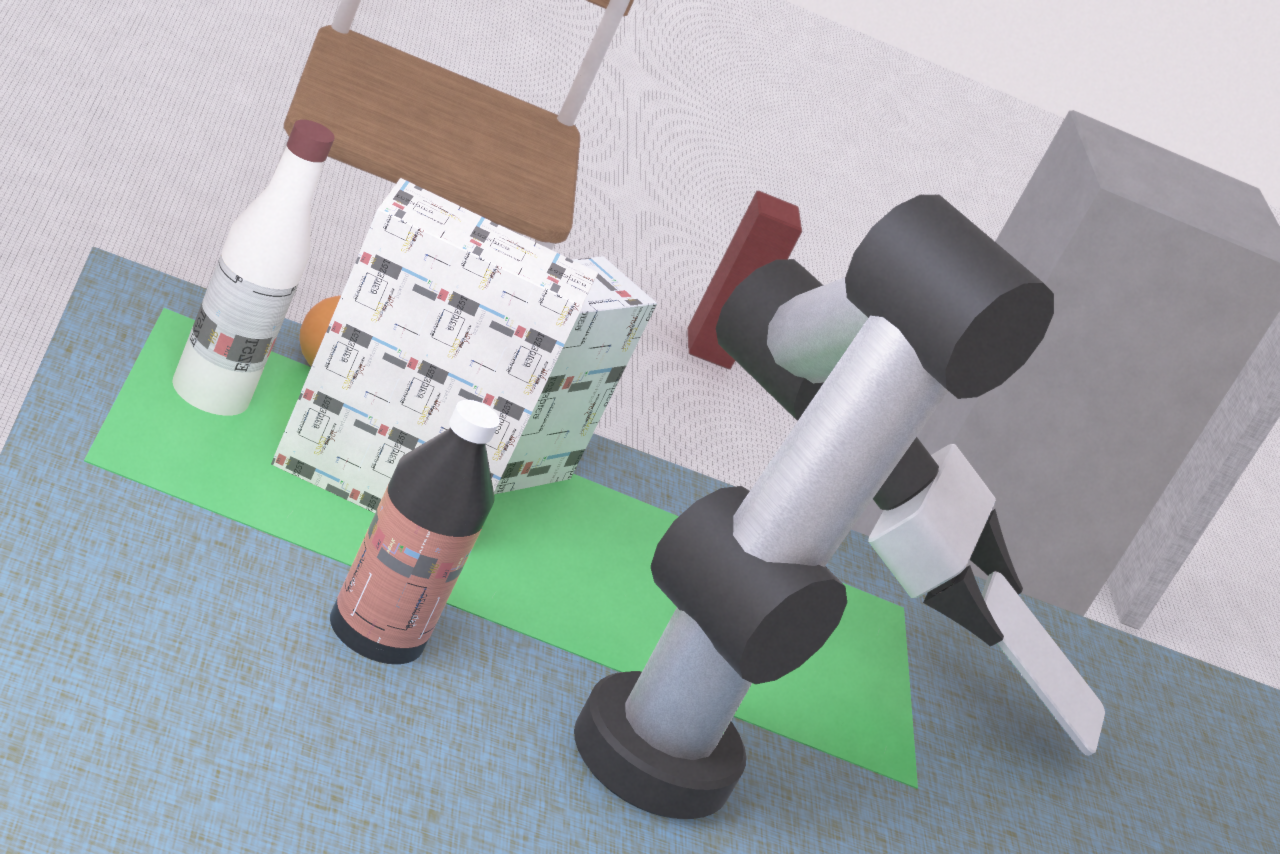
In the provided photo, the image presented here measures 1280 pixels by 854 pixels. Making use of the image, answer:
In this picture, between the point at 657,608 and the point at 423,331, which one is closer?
the point at 423,331

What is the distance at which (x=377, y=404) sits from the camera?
171.8 cm

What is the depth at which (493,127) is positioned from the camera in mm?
3655

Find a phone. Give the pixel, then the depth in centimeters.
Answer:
[1044,665], 185.7 centimeters

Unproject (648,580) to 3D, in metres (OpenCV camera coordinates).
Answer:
(0.007, 0.118, 1.841)

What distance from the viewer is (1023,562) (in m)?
3.185

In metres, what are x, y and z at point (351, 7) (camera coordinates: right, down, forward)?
(-0.445, -0.647, 3.691)

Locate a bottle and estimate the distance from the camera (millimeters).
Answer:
(254,282), 1724 millimeters

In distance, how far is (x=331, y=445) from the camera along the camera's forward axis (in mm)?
1739

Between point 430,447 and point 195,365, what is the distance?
11.19 inches

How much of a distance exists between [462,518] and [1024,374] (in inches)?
63.17

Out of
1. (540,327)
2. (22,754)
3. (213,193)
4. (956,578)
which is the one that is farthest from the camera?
(213,193)

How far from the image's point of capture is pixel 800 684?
180.9 centimetres

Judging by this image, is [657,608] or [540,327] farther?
[657,608]

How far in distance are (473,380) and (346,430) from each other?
0.106 metres

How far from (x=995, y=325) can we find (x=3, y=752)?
0.641m

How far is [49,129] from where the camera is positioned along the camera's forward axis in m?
4.060

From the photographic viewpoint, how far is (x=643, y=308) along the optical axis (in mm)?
1828

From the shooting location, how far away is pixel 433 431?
1.720 metres
